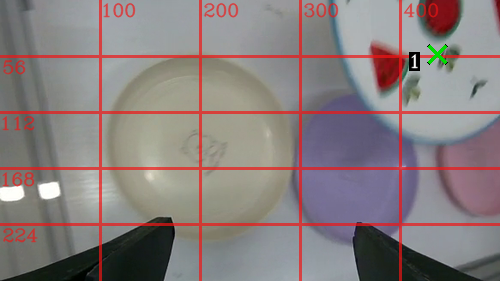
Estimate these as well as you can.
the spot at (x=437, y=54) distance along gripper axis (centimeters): 15.9
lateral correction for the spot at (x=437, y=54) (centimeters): right 12.8
